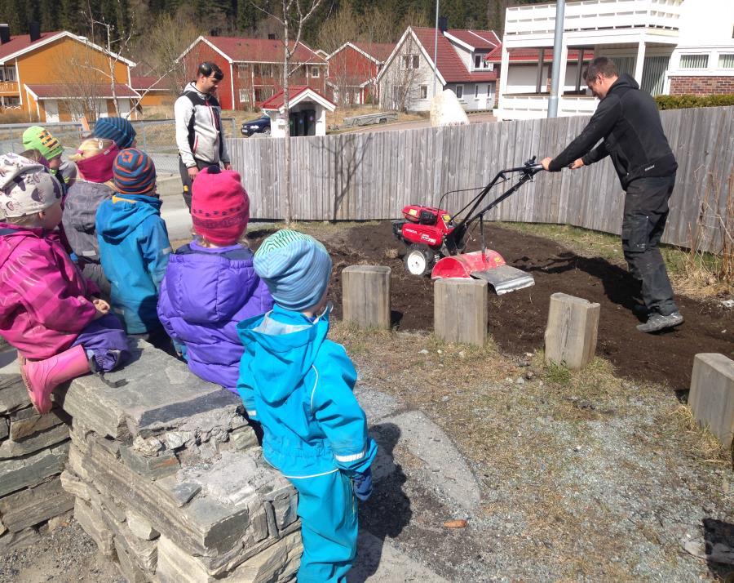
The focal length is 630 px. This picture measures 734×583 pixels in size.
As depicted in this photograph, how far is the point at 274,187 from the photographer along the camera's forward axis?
12.5 m

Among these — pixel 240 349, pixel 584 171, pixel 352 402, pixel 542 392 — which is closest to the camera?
pixel 352 402

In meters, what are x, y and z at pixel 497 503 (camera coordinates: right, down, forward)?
(0.74, 1.21, 3.57)

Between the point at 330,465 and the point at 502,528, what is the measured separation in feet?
4.48

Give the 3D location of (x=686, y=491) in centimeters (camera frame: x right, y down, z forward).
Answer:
(185, 115, 363)

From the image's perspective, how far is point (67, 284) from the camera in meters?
3.05

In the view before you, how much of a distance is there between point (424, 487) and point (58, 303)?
227 cm

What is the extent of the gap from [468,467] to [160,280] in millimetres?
2230

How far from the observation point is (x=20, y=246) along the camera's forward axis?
9.49 ft

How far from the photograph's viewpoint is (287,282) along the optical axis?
7.93 feet

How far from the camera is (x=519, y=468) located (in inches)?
153

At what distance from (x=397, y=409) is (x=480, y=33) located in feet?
208

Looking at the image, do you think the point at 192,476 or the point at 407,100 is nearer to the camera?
the point at 192,476

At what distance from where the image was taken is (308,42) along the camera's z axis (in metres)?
64.0

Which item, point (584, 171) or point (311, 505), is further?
point (584, 171)

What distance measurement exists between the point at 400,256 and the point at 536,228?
10.8ft

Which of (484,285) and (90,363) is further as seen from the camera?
(484,285)

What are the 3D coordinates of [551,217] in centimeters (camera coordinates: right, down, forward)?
(327, -130, 1109)

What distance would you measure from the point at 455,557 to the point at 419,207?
514 cm

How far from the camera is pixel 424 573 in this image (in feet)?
10.2

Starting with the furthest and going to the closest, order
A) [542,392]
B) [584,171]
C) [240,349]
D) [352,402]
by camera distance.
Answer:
[584,171] → [542,392] → [240,349] → [352,402]

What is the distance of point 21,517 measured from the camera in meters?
3.57

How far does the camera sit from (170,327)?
318 cm
